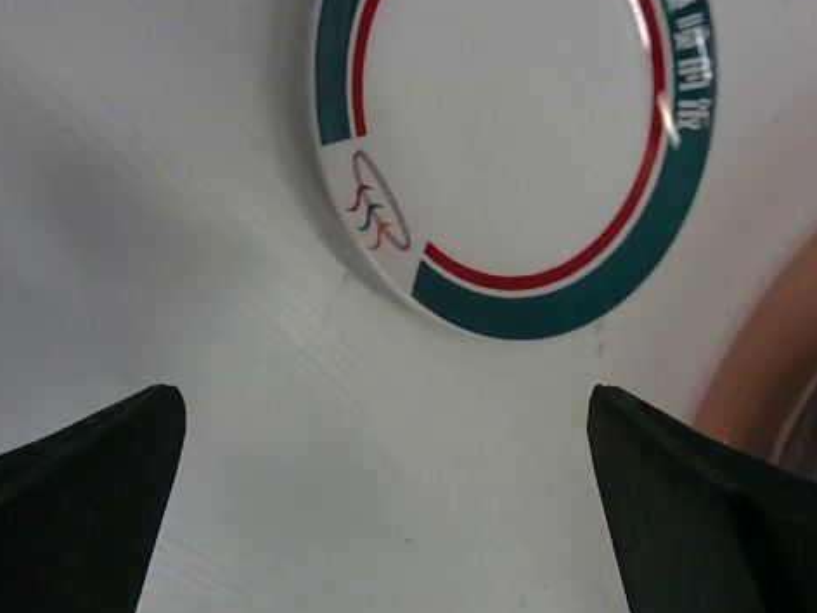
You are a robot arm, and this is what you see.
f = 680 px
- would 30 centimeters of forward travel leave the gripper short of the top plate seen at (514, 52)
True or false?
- false
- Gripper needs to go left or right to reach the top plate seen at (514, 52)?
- It's right for the top plate seen at (514, 52).
